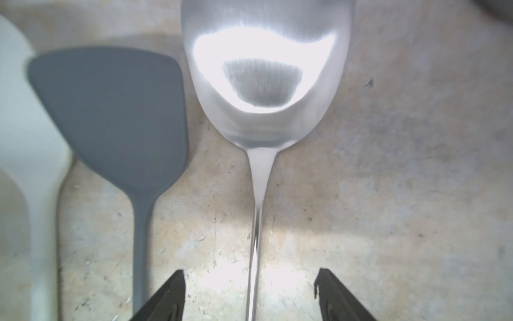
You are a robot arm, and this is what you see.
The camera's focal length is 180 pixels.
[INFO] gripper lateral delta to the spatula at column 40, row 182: Left by 17.0 centimetres.
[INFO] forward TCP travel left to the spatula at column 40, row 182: 5.9 centimetres.
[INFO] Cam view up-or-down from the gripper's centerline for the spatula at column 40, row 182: Up.
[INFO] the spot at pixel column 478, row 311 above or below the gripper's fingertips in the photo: Below.
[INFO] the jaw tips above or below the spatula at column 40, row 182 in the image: Below.
